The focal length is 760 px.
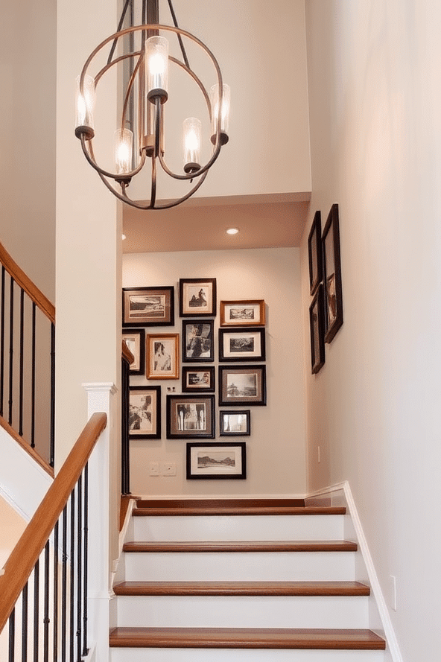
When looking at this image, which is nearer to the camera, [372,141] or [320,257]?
[372,141]

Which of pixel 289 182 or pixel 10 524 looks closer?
pixel 289 182

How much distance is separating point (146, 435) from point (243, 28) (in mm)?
3140

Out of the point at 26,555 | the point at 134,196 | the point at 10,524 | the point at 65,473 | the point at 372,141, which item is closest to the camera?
the point at 26,555

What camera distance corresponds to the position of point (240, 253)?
6571 millimetres

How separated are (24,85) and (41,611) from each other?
4.05 metres

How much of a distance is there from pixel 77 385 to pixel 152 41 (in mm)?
1428

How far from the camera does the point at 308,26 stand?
5.43m

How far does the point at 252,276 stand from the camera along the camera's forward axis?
21.4 feet

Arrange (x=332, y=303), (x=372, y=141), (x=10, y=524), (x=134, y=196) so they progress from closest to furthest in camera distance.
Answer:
1. (x=372, y=141)
2. (x=332, y=303)
3. (x=134, y=196)
4. (x=10, y=524)

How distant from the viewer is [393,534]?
103 inches

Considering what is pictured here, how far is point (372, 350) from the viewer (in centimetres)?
299

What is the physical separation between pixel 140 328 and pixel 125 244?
703mm

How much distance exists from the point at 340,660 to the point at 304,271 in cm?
371

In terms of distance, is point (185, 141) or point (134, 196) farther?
point (134, 196)

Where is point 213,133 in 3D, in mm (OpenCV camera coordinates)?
(-29, -685, 2752)

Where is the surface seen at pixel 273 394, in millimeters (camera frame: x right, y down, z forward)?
(435, 525, 6233)

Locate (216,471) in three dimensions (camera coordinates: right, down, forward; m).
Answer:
(-0.03, 1.14, 6.08)

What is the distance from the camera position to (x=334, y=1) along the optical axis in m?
4.11

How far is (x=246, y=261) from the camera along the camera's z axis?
6.56 meters

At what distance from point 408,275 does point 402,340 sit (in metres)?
0.22

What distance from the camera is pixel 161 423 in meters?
6.21

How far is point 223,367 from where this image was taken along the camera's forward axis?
20.8 ft
